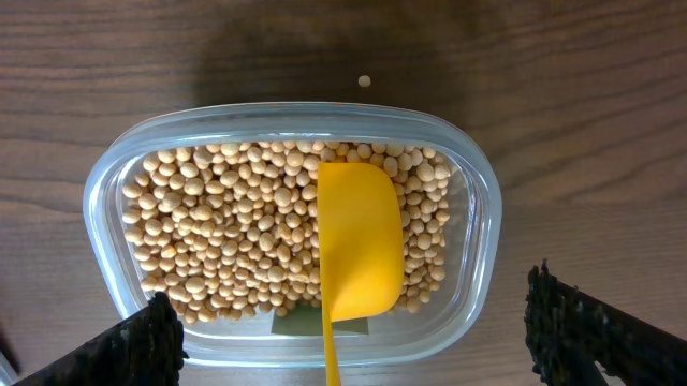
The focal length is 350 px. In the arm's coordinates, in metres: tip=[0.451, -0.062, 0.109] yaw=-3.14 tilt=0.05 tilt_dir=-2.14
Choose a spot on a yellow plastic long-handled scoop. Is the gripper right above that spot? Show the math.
Yellow plastic long-handled scoop: pixel (359, 213)
Where the gripper would land: (337, 246)
Error right in the image ≈ 0.008 m
Error up in the image ≈ 0.010 m
Image right, in the arm's axes = (cos(yaw), sin(yaw)) = (cos(-3.14), sin(-3.14)) = (-1.000, -0.002)
Image up, in the arm's axes = (-sin(yaw), cos(yaw)) = (0.002, -1.000)
Move = error right × image right + error up × image up = 0.008 × (-1.000, -0.002) + 0.010 × (0.002, -1.000) = (-0.008, -0.010) m
Goal = tip + move = (0.451, -0.062) + (-0.008, -0.010) = (0.443, -0.072) m
Length of the move = √((-0.008)² + (-0.010)²) = 0.013 m
Lined up (within 0.02 m)? 0.013 < 0.02, so yes
